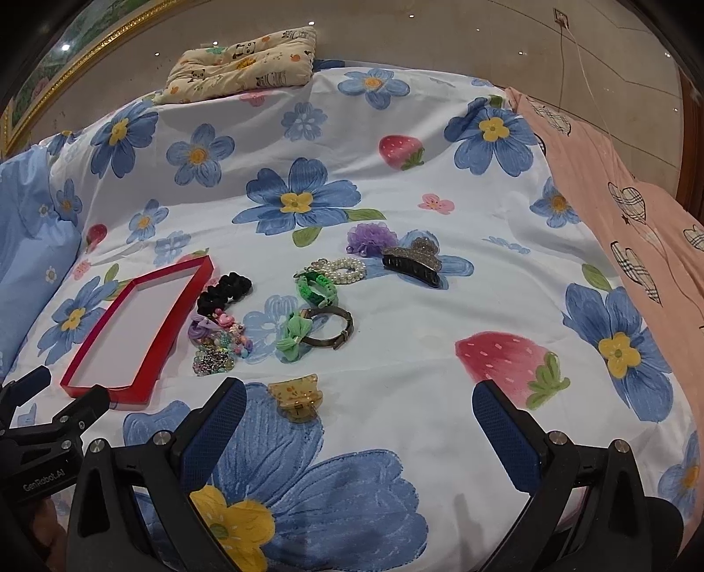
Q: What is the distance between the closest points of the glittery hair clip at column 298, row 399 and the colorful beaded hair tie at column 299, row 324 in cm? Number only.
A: 5.0
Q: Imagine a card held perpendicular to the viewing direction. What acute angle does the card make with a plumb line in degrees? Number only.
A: 35
